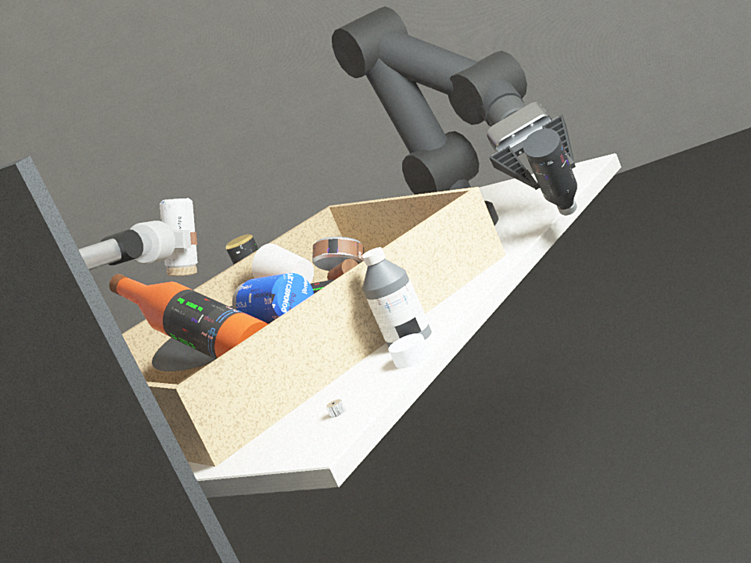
The bottle @ (393, 299) lies at a distance from the can @ (335, 252) of about 0.30 meters.
Relative to the camera, point (179, 224) sits at a depth of 2.29 meters.
Measured in 3D, the distance from point (730, 518) to point (596, 475) is 0.43 meters.
The camera is separated from the can @ (335, 252) by 1.98 meters.
Between point (263, 241) and the bottle @ (393, 299), the one lying at greater depth is point (263, 241).
The actual distance between point (483, 339) and point (179, 224) is close to 1.79 meters.
Taking depth into account, point (463, 39) and point (263, 241) are 1.26 meters apart.
The z-distance from the camera to point (483, 339) is 3.91 meters.
